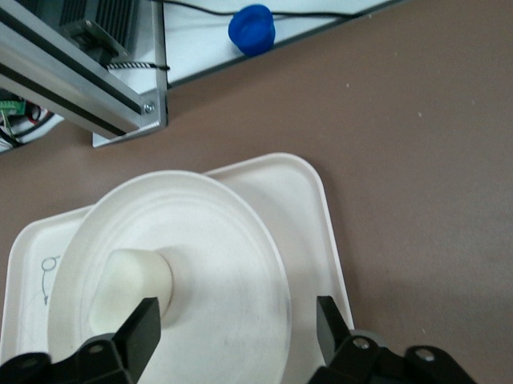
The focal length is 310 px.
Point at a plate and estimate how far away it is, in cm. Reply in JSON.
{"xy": [227, 318], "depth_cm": 21.9}
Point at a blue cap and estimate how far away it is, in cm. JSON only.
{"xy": [252, 32], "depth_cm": 27.8}
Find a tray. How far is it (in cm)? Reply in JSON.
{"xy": [280, 186], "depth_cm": 23.1}
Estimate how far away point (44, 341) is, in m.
0.270
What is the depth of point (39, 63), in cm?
20.5
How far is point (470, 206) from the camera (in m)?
0.190
